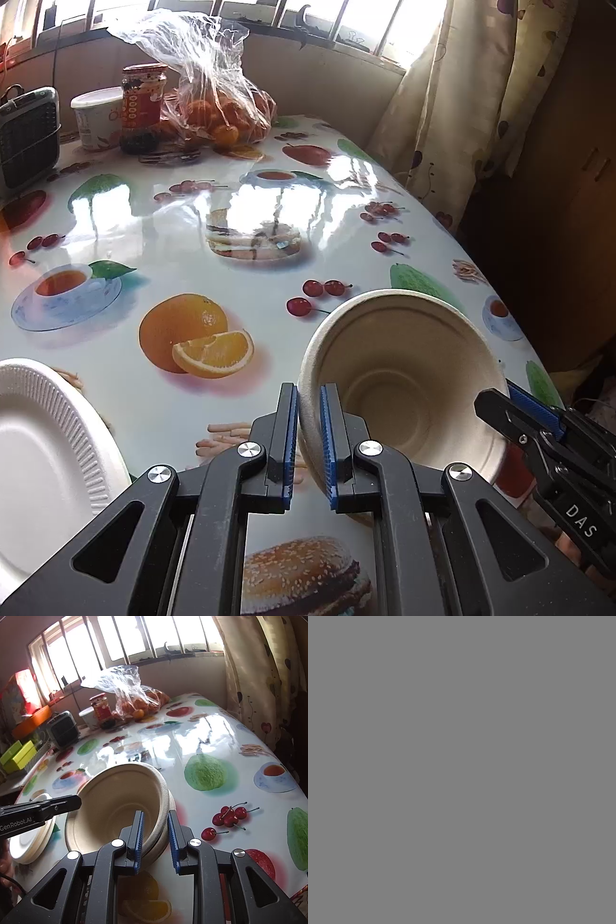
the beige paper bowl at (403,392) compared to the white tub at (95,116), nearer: The beige paper bowl
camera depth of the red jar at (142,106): 0.273 metres
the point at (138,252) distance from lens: 0.219 metres
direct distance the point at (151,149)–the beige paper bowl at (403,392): 0.437 metres
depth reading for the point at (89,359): 0.153 metres
